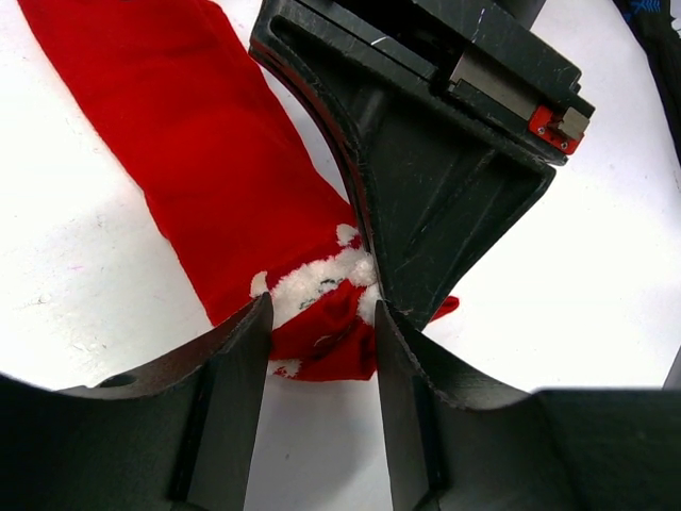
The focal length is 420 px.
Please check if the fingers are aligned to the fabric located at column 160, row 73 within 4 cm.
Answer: no
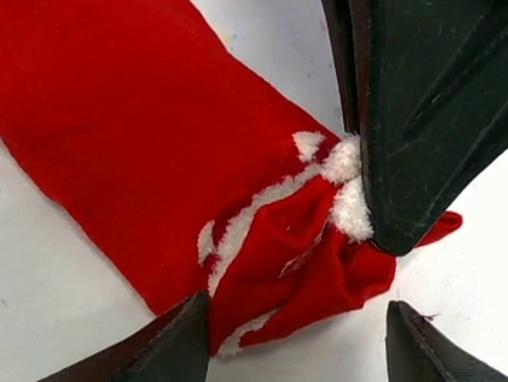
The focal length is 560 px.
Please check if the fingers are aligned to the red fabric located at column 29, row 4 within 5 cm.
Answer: no
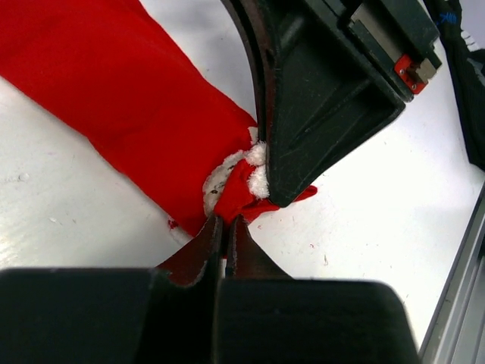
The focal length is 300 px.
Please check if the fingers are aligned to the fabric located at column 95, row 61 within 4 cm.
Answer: no
